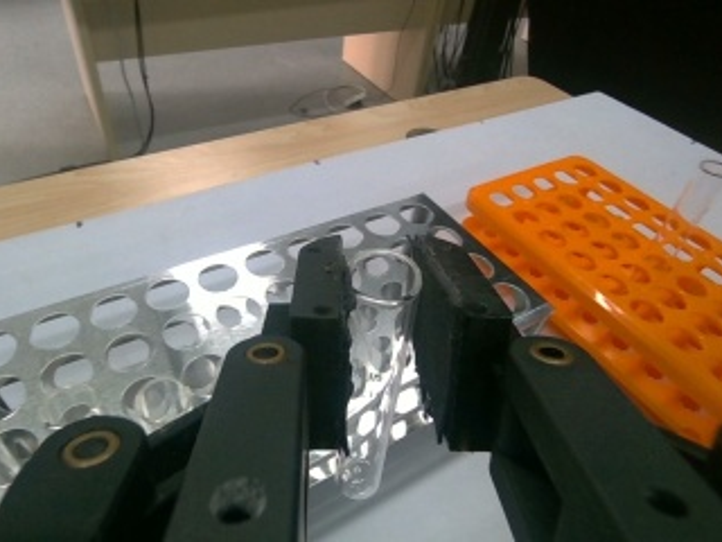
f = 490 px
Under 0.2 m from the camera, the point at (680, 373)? no
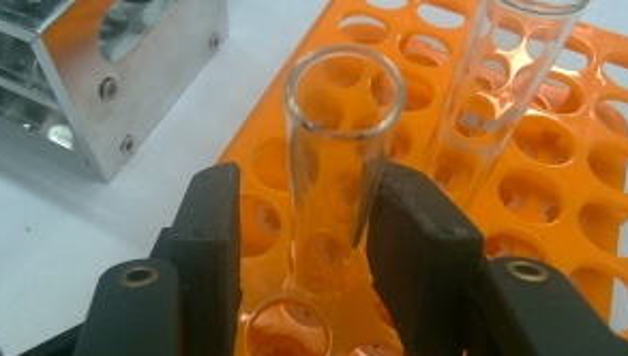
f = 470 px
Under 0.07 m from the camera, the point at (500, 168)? no
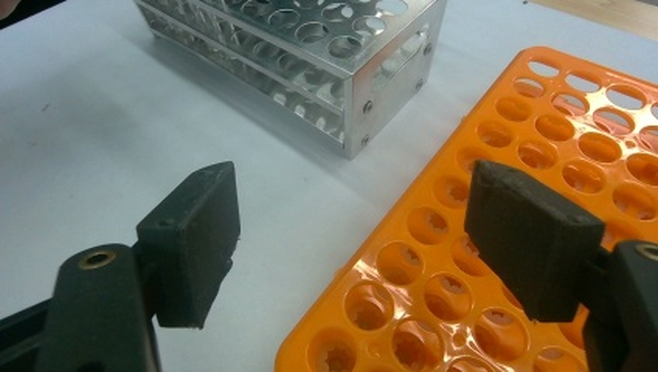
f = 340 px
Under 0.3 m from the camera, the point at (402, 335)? yes
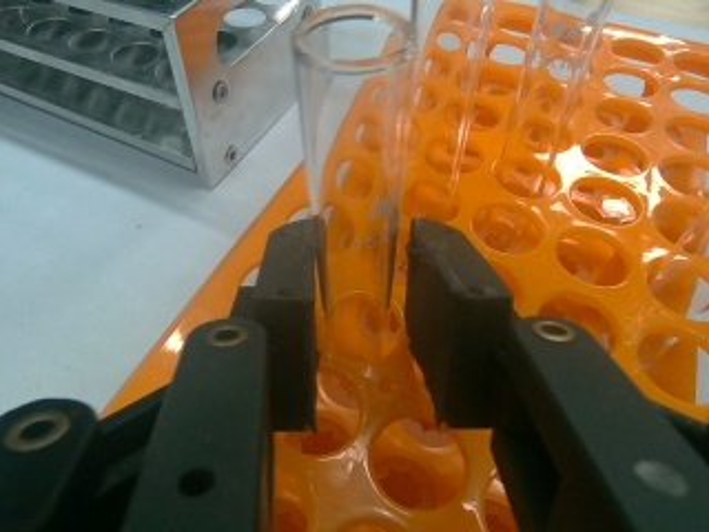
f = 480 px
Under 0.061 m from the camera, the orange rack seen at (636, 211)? no
